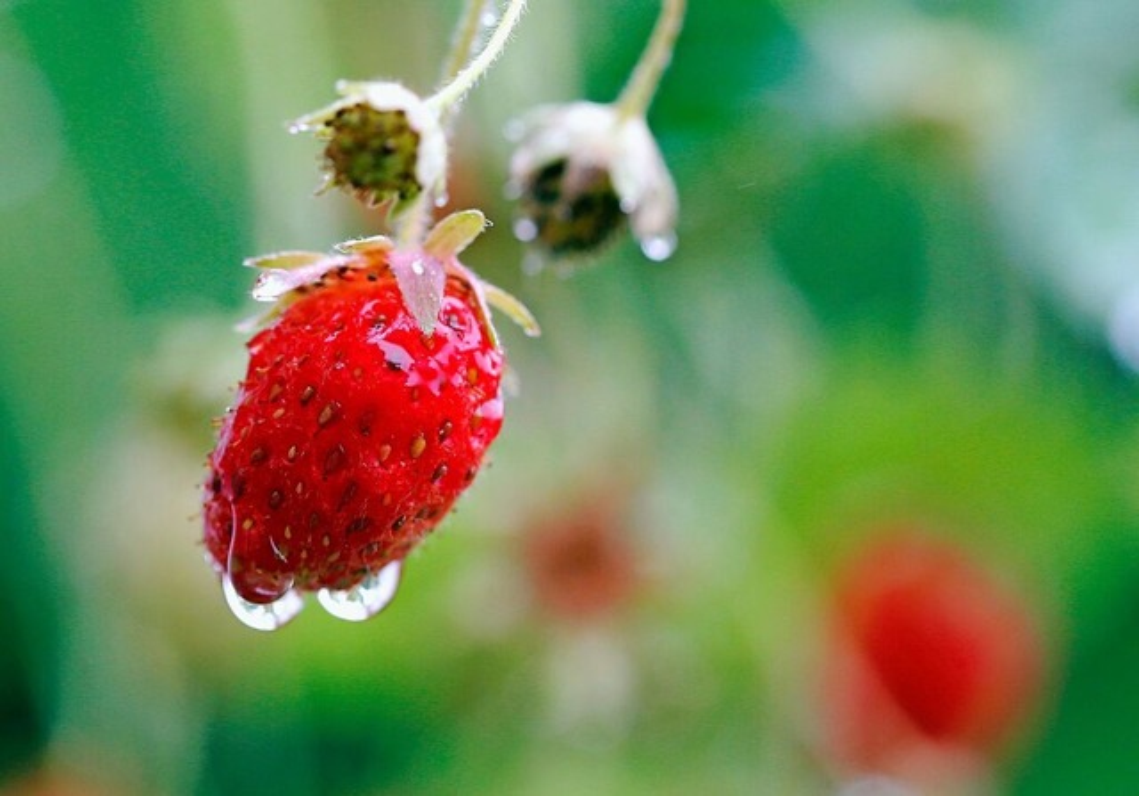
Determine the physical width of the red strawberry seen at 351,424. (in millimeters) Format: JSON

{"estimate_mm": 11}

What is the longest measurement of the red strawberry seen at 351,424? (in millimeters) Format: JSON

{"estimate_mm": 20}

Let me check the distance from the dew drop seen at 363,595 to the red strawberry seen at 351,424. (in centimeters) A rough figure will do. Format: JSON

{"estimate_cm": 1}

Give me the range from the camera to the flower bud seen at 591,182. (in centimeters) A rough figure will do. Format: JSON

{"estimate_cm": 13}

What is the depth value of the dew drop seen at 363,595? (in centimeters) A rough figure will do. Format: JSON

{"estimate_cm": 11}

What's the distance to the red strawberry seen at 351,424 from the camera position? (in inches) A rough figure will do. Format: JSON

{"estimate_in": 4}

